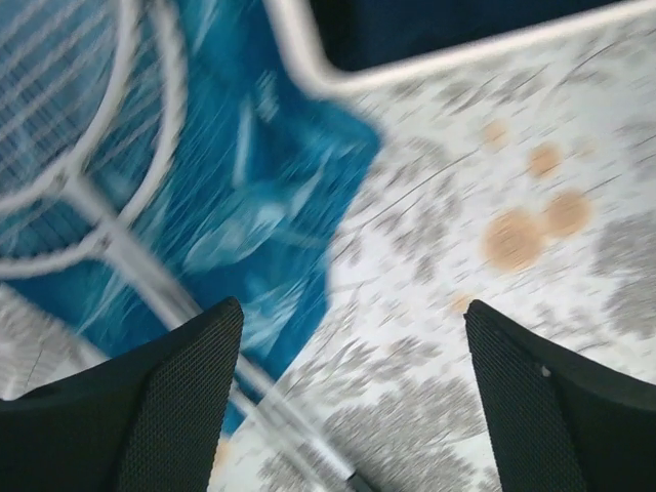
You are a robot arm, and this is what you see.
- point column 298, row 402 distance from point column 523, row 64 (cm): 25.3
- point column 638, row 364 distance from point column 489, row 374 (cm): 25.4
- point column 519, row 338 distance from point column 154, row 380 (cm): 8.1
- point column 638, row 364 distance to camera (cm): 29.5
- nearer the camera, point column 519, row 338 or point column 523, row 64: point column 519, row 338
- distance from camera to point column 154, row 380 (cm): 8.7
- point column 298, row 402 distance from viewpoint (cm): 28.0
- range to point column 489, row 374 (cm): 11.9
